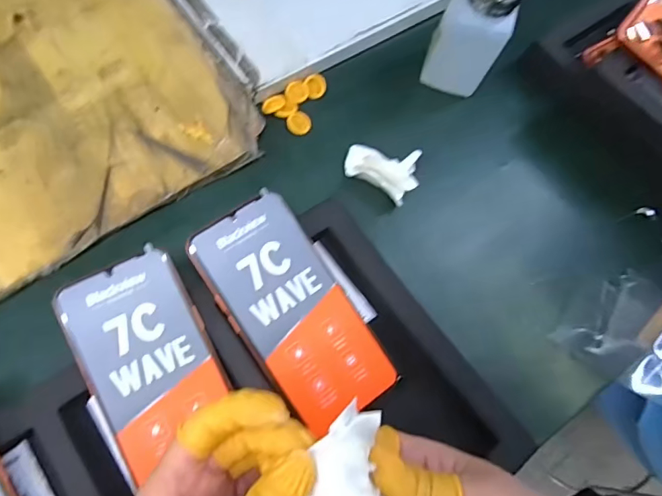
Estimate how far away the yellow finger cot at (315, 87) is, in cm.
40.9
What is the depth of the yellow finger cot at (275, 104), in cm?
39.7
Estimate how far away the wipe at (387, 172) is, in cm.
38.1
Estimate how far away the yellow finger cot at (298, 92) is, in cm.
40.4
